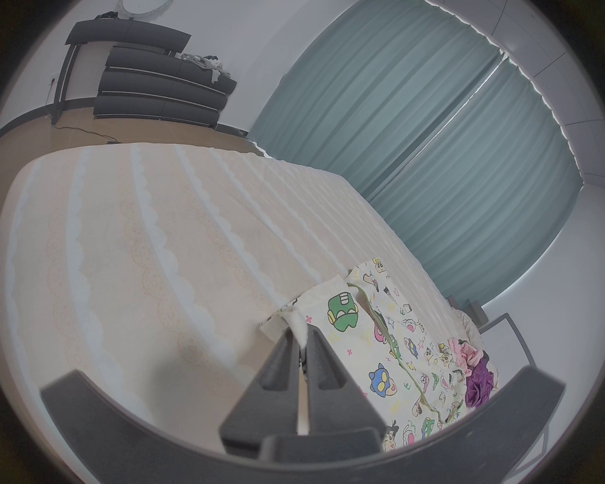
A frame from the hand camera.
Seen from the camera, the spot at pixel (391, 159) lies at a depth of 124.7 centimeters.
Between the spot at pixel (400, 270) and the spot at pixel (305, 192), the object deeper in the scene is the spot at pixel (400, 270).
Along the camera's viewing axis, the spot at pixel (436, 195) is 114.0 centimeters out.
The range from the camera to the spot at pixel (410, 143) is 112.6 centimeters.
From the viewpoint of this photo, the spot at pixel (254, 335) is 12.7 centimeters away.
The estimated depth of the spot at pixel (175, 331) from the camera is 9.0 centimeters.
